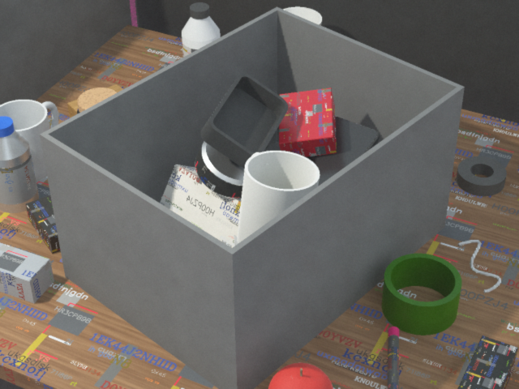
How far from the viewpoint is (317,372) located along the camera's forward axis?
105.5 centimetres

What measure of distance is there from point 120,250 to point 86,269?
0.341 feet

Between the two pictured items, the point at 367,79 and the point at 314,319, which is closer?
the point at 314,319

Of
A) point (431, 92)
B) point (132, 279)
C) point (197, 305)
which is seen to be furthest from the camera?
point (431, 92)

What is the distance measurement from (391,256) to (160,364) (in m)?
0.316

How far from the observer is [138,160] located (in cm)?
126.1

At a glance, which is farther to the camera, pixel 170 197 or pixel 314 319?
pixel 170 197

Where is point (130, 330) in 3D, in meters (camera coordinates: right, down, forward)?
(-0.154, 0.161, 1.189)

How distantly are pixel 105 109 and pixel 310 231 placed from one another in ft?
0.975

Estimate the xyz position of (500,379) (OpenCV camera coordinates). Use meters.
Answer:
(0.259, 0.199, 1.075)

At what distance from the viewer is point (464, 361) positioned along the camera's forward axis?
45.13 inches

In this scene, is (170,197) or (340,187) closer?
(340,187)

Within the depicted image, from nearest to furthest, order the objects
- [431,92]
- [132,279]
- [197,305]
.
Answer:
[197,305] < [132,279] < [431,92]

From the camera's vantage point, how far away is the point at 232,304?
1009 millimetres

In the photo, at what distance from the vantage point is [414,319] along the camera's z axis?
3.819 ft

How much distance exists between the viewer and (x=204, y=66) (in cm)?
128.1

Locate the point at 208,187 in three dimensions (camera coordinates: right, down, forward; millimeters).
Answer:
(-61, -8, 1208)

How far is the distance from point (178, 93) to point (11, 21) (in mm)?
356

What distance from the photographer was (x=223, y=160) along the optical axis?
1202 mm

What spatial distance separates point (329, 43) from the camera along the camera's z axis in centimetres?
130.6

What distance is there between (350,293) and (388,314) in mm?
51

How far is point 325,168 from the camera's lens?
1231 mm

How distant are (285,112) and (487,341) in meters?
0.362
